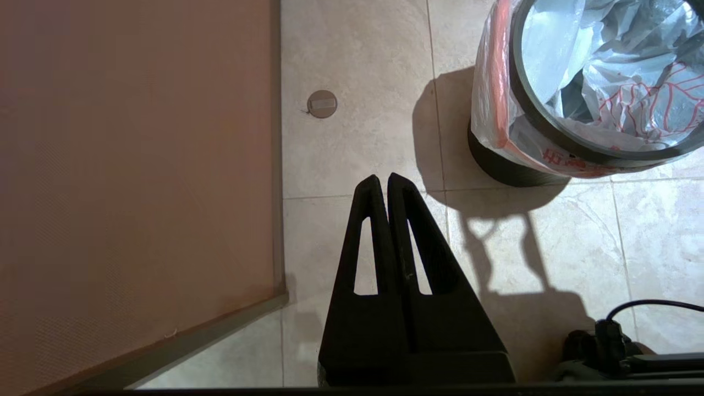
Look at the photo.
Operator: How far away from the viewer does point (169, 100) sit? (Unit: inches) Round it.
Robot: 13 inches
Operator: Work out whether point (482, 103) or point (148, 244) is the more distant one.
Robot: point (482, 103)
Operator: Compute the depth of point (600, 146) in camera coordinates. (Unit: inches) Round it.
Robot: 15 inches
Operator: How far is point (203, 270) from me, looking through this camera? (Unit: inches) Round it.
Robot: 15 inches
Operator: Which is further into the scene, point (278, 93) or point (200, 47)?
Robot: point (278, 93)
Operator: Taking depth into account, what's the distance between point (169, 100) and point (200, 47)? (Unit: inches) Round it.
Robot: 4 inches
